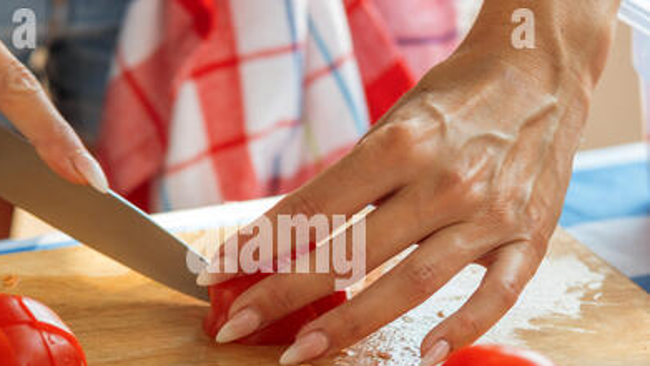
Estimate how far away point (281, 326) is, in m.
0.760
